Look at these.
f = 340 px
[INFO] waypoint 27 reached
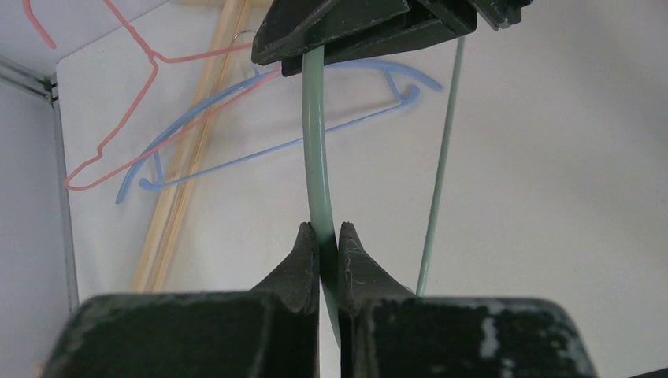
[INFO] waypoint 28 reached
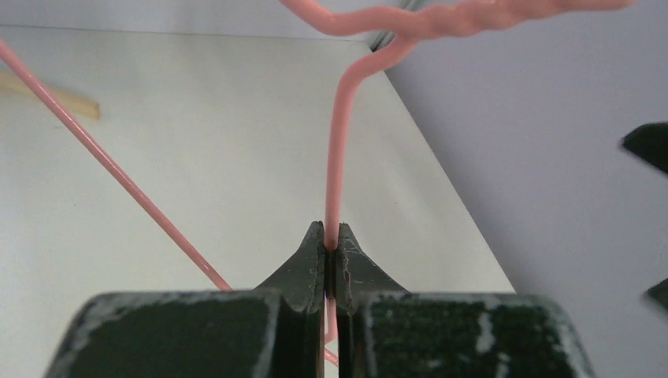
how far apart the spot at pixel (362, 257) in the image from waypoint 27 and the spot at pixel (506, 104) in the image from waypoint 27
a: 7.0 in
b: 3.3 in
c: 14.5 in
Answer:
c
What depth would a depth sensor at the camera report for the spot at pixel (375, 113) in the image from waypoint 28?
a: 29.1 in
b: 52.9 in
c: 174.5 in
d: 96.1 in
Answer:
a
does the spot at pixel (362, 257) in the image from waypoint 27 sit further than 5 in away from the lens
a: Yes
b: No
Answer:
b
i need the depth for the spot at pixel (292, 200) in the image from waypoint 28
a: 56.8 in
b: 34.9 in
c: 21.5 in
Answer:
c
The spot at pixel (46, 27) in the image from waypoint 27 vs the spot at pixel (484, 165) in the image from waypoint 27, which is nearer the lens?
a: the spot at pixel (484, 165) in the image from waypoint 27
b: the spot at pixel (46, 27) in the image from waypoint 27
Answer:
a
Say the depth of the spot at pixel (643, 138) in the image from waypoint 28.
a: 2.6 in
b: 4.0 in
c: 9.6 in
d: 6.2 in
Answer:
d
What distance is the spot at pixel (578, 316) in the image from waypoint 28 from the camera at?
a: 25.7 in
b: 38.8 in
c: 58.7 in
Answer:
a
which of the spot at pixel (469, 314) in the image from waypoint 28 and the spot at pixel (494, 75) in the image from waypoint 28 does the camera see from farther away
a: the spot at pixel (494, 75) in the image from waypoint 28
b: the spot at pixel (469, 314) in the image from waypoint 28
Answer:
a
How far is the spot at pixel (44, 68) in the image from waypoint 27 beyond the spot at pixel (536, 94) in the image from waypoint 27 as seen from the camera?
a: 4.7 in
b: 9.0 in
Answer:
b
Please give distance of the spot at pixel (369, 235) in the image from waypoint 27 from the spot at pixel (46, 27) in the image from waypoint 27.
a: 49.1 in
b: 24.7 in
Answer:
b
